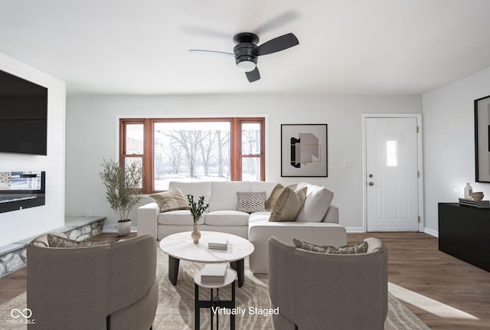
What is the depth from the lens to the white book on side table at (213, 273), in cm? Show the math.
Edges: (200, 272), (226, 272)
Actual size across the line of sight: about 16.4 cm
Size in pixels = 226 - 200 = 26 px
Focal length: about 260 px
Depth = focal length * actual size / size in pixels = 260 * 16.4 / 26 = 164.0 cm
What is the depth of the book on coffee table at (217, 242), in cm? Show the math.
Edges: (207, 243), (228, 243)
Actual size across the line of sight: about 17.2 cm
Size in pixels = 228 - 207 = 21 px
Depth = focal length * actual size / size in pixels = 260 * 17.2 / 21 = 213.0 cm
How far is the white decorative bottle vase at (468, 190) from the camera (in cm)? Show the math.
Edges: (468, 182), (468, 198)
Actual size across the line of sight: about 22.4 cm
Size in pixels = 198 - 182 = 16 px
Depth = focal length * actual size / size in pixels = 260 * 22.4 / 16 = 364.0 cm
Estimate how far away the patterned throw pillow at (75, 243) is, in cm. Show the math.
Edges: (46, 238), (114, 242)
Actual size across the line of sight: about 35.7 cm
Size in pixels = sqrt((114 - 46)^2 + (242 - 238)^2) = 68 px
Depth = focal length * actual size / size in pixels = 260 * 35.7 / 68 = 136.5 cm
